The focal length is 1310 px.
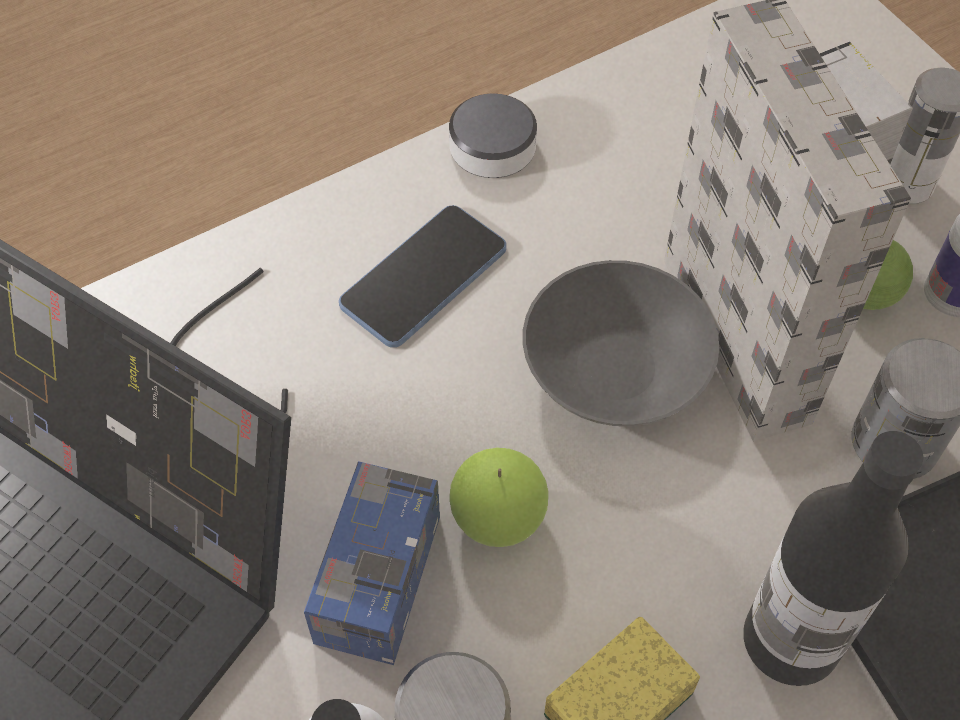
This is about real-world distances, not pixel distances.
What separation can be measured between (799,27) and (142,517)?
2.057 ft

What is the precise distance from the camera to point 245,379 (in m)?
1.141

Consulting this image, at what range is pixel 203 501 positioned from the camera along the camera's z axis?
3.202 feet

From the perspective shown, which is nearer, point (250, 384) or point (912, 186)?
point (250, 384)

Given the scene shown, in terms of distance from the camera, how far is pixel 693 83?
1331mm

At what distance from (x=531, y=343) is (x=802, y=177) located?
31.2cm

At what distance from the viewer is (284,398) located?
3.687 feet

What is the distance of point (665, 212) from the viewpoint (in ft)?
4.071

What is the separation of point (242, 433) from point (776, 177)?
1.361 ft

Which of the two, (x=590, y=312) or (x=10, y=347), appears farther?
(x=590, y=312)

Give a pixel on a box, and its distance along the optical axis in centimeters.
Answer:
[374,563], 97.5 centimeters

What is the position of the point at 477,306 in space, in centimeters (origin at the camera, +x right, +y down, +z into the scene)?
(-0.2, -4.8, 118.2)

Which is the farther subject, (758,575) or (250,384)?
(250,384)

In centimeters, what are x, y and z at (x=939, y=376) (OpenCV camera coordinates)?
(35.6, 1.3, 101.4)

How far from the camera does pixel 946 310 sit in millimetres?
1174

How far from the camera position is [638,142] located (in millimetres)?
1288

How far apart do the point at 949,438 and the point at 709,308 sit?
0.732 ft

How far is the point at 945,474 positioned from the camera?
109.1 centimetres

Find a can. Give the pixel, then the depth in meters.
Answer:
[913, 399], 1.002 meters
